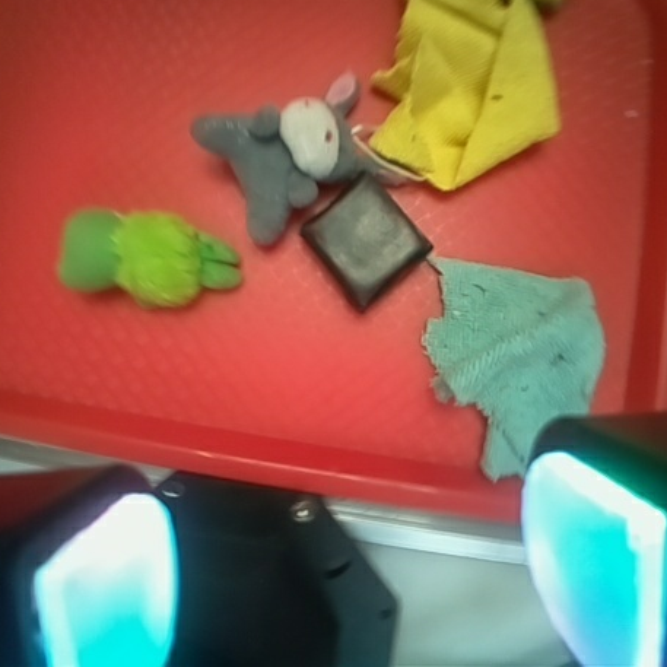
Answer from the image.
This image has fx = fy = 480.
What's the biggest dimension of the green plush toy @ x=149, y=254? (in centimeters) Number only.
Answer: 7.6
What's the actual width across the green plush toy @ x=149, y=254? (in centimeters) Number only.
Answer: 4.1
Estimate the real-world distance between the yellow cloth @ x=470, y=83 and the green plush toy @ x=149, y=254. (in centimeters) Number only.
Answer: 16.4
